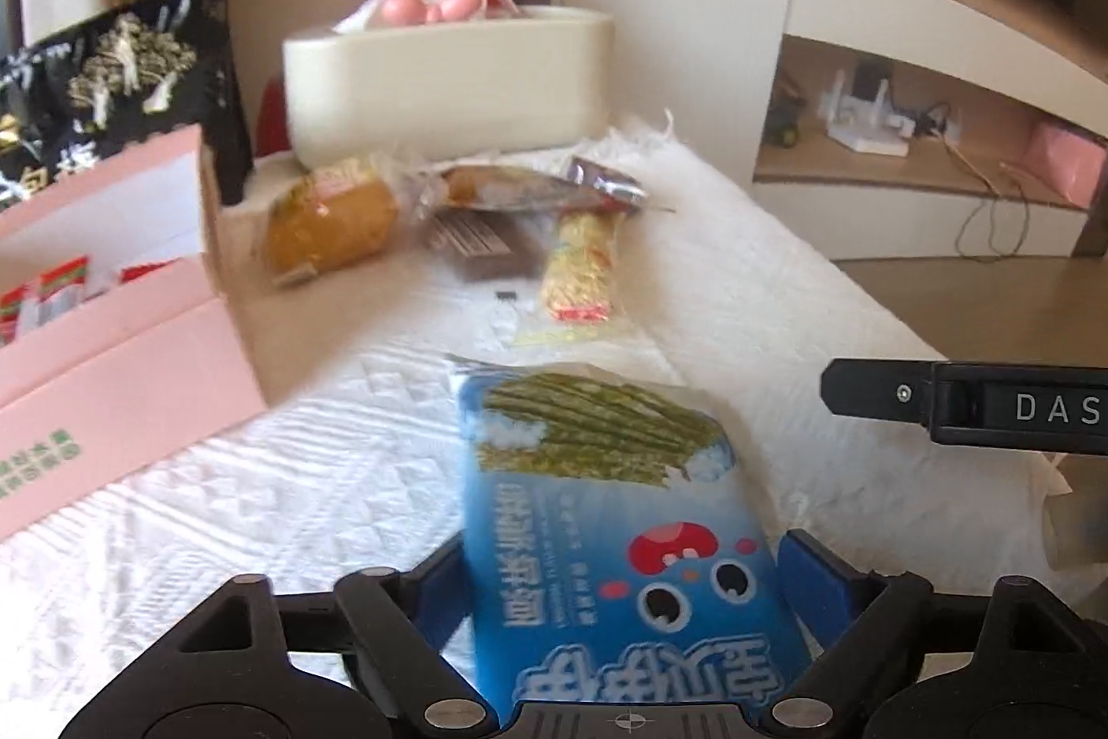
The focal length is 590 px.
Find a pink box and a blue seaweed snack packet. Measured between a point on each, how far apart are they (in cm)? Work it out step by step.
Pink box: at (1065, 159), depth: about 159.9 cm
Blue seaweed snack packet: at (619, 557), depth: about 12.9 cm
Gap across the image: about 188.1 cm
Depth gap = 159.9 - 12.9 = 147.0 cm
Straight-line distance = sqrt(gap across the image^2 + depth gap^2) = sqrt(188.1^2 + 147.0^2) = 238.7 cm
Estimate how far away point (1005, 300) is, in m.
1.483
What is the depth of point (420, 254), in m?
0.274
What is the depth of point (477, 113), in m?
0.353
